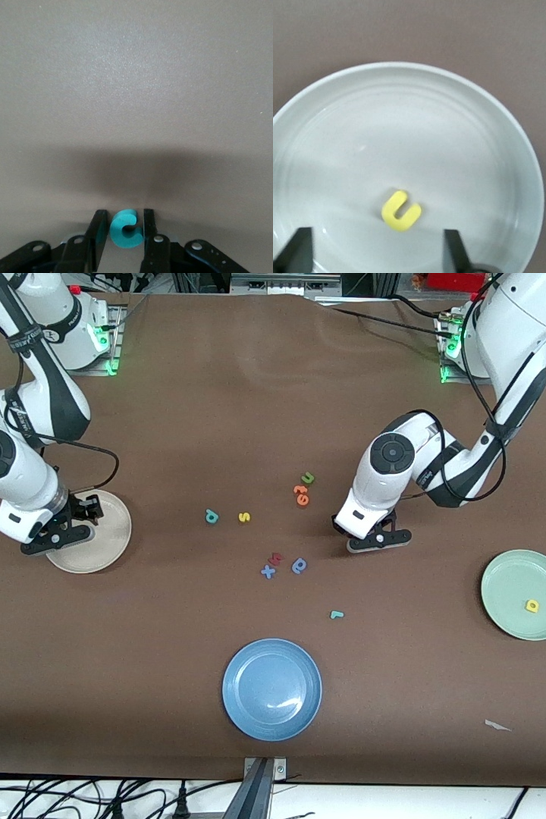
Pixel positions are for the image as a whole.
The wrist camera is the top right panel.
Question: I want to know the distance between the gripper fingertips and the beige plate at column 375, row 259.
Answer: 3.5 in

